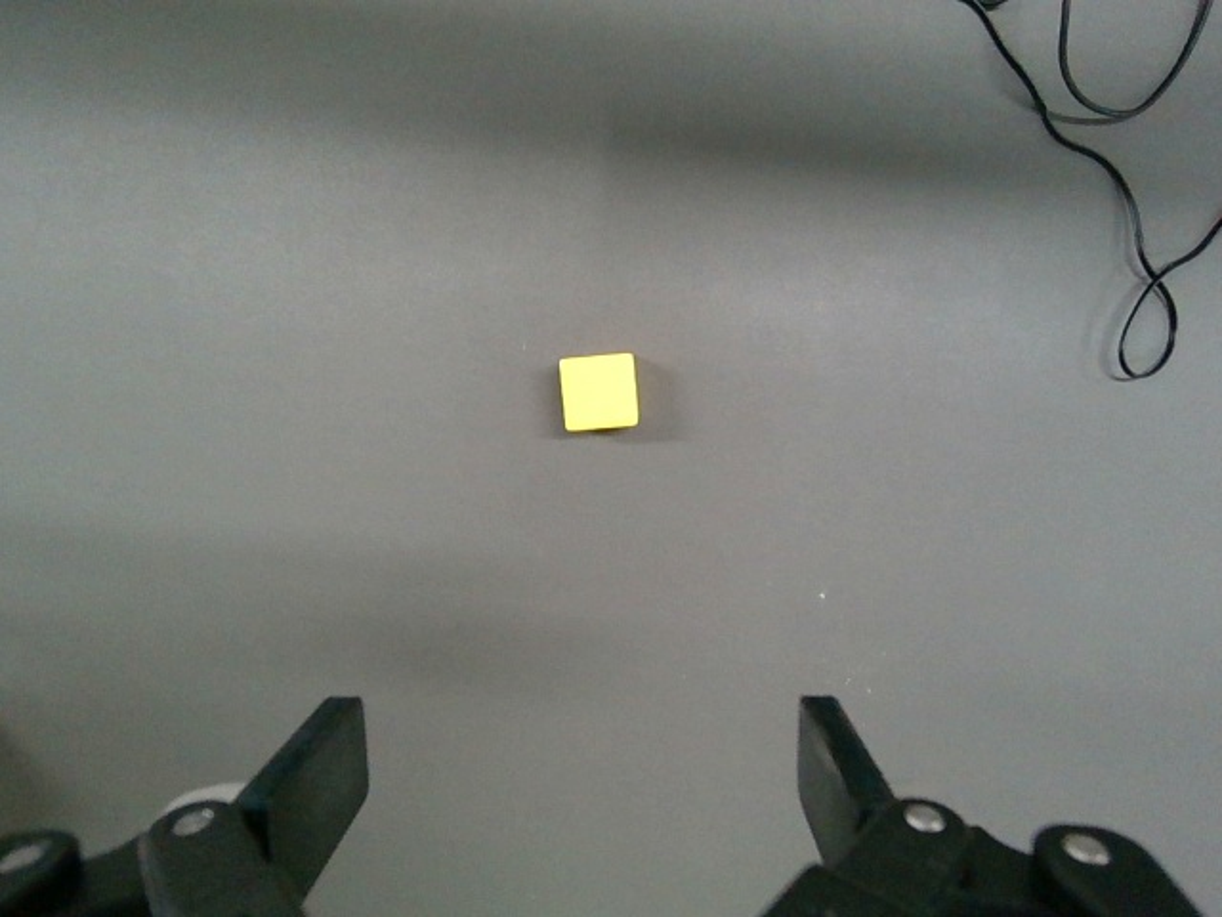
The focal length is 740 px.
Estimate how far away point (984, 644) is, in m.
0.569
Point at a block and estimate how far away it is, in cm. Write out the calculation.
Position in the image: (596, 383)
Edges: (561, 395), (637, 389)
Span in the image = sqrt((637 - 561)^2 + (395 - 389)^2) = 76 px
Real span: about 5.2 cm
Distance from the camera = focal length * real span / span in the image = 740 * 5.2 / 76 = 50.6 cm
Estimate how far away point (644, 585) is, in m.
0.575
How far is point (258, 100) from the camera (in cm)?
54.3
